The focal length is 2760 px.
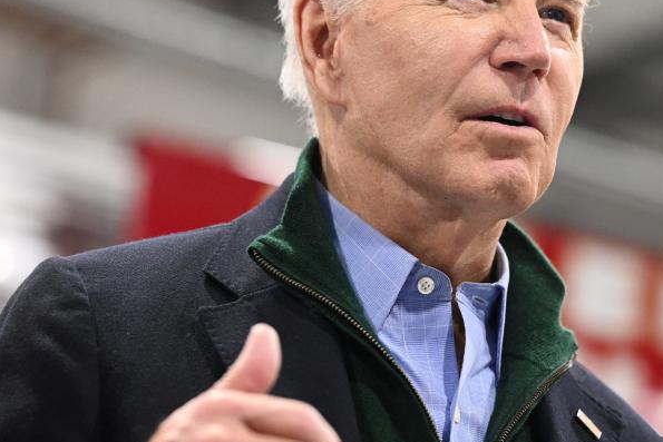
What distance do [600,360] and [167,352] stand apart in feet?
26.6

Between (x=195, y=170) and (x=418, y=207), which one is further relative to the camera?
(x=195, y=170)

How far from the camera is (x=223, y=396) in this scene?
7.04ft

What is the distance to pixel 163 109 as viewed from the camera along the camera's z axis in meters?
13.8

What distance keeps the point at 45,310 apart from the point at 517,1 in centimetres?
74

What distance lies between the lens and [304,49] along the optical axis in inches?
139

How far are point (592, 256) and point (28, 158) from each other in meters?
2.82

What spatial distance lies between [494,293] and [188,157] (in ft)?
19.8

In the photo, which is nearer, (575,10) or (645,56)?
(575,10)

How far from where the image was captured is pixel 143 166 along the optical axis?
9.33 meters

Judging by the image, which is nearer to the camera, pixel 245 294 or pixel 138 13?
pixel 245 294

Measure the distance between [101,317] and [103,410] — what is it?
0.43ft

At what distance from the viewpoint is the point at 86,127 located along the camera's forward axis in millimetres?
13109

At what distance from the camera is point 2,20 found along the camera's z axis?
12909 millimetres

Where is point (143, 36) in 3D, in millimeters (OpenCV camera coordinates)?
(-862, -847, 12659)

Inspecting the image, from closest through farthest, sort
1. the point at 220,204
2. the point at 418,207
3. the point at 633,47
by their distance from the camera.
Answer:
1. the point at 418,207
2. the point at 220,204
3. the point at 633,47

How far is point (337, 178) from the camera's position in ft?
11.1

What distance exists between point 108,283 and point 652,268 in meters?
8.68

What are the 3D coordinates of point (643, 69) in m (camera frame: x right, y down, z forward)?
(1.78, -0.87, 15.74)

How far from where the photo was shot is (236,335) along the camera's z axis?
9.53ft

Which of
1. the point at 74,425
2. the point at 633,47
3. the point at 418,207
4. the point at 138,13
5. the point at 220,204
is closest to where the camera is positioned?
the point at 74,425

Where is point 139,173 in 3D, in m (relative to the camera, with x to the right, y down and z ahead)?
(-0.65, -0.16, 9.33)

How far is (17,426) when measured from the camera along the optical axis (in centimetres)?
263
